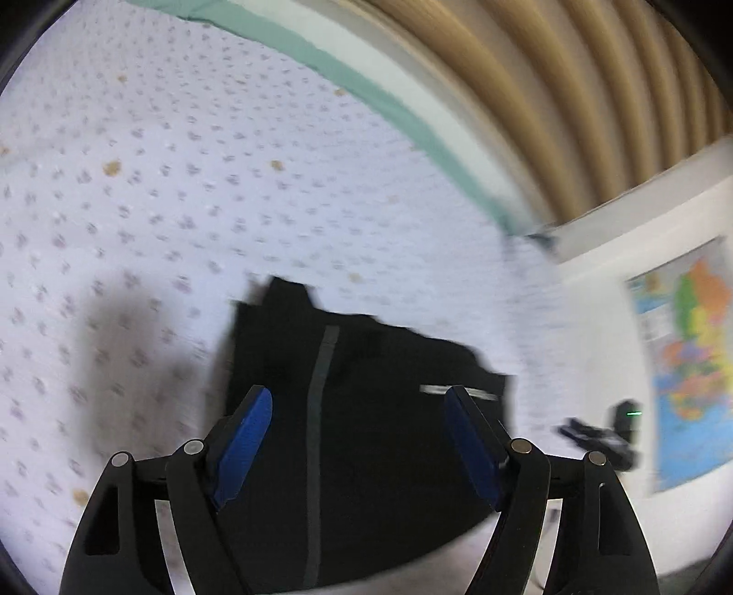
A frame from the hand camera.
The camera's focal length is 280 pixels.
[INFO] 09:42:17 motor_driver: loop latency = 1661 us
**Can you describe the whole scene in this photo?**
A black gripper with two blue-tipped fingers hovers over a dark piece of cloth, which lies on a pale bedspread with a small scattered print. Behind it are a ridged tan surface with a pale border and a white wall with a colourful map. The view is curved by a wide-angle lens.

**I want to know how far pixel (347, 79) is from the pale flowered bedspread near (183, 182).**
0.487 metres

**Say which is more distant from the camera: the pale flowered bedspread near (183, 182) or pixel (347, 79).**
pixel (347, 79)

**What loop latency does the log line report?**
1661 us

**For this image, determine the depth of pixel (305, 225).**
0.351 metres

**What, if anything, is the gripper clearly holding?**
Nothing clearly; its jaws are open

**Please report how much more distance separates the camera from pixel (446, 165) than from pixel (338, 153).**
0.260 metres

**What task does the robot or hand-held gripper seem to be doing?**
Probably handling or folding a garment

